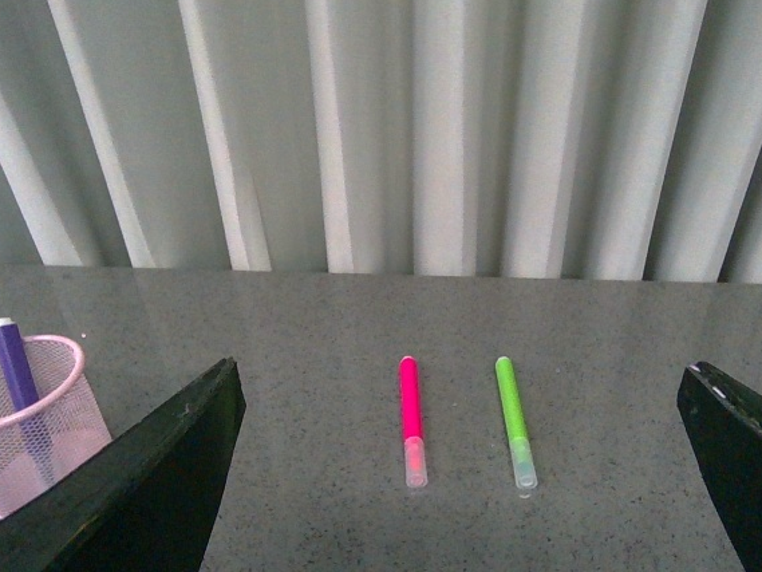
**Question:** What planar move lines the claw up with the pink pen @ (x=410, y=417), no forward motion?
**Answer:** 7 mm to the left; 260 mm down

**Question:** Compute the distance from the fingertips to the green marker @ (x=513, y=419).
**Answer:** 357 mm

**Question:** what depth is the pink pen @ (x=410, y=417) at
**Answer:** 434 mm

